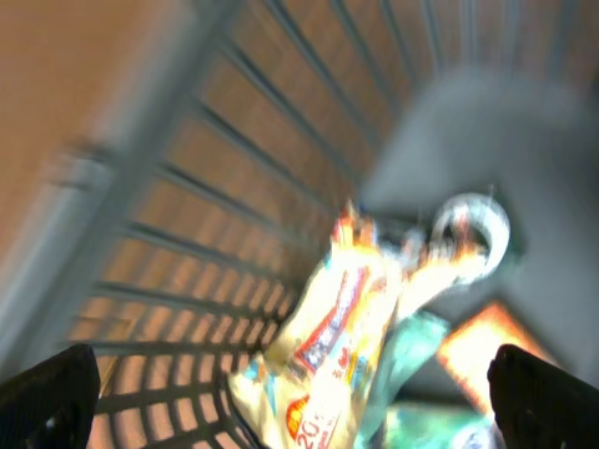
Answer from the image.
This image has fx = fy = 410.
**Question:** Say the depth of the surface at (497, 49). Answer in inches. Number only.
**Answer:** 12.9

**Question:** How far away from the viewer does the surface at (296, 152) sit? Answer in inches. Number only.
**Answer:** 11.3

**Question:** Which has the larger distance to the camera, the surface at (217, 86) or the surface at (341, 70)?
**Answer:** surface at (341, 70)

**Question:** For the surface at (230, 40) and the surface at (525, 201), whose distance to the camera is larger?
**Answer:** surface at (525, 201)

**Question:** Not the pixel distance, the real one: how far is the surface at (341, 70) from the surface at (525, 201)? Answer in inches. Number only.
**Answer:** 7.2

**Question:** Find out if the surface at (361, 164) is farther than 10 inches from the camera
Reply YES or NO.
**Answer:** YES

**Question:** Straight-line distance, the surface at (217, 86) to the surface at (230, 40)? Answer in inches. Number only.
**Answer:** 0.9

